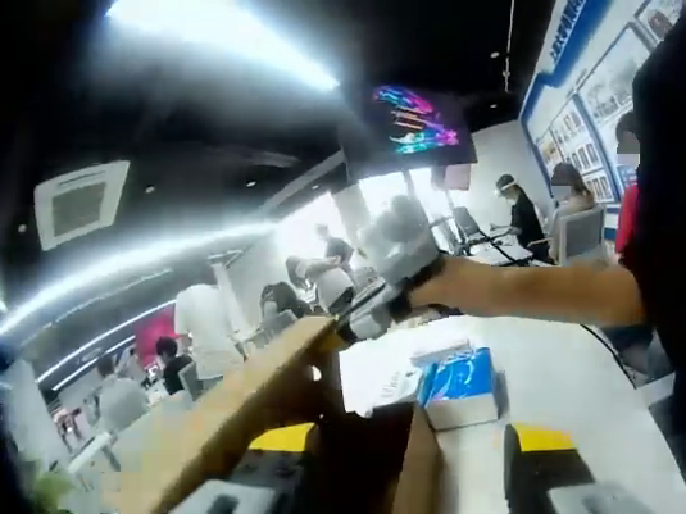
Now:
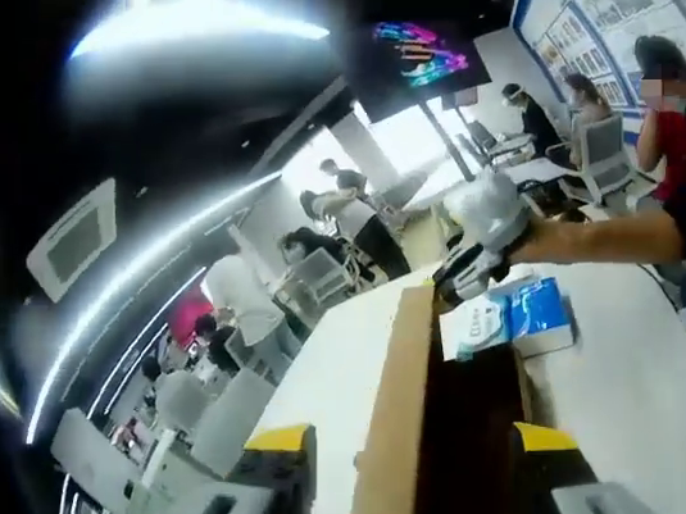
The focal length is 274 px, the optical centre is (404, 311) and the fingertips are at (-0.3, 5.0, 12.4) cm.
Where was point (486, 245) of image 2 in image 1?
[383, 273]
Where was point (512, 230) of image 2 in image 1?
[414, 258]
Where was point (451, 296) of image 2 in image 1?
[345, 331]
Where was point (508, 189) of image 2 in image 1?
[412, 213]
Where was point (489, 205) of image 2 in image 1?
[387, 227]
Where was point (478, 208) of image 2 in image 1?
[376, 229]
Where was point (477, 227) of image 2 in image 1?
[375, 252]
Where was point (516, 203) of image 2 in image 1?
[423, 230]
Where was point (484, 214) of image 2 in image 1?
[382, 237]
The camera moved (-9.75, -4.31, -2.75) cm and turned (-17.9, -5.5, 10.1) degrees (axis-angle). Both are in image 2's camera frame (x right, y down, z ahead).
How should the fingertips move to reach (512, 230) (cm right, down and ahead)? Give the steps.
Match in image 1: (414, 258)
Lens distortion: too large to triangulate
Depth ≈ 26.2 cm
Right of the camera ≈ 11.3 cm
Down from the camera ≈ -8.6 cm
Offset = (right, down, depth) - fingertips = (11.3, -8.6, 26.2) - (-0.3, 5.0, 12.4) = (11.6, -13.6, 13.8) cm
Would closing now pinch that exact spot? no
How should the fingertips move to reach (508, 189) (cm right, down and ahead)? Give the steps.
Match in image 1: (412, 213)
Lens distortion: too large to triangulate
Depth ≈ 23.5 cm
Right of the camera ≈ 10.2 cm
Down from the camera ≈ -12.0 cm
Offset = (right, down, depth) - fingertips = (10.2, -12.0, 23.5) - (-0.3, 5.0, 12.4) = (10.5, -17.0, 11.1) cm
Would closing now pinch that exact spot? no
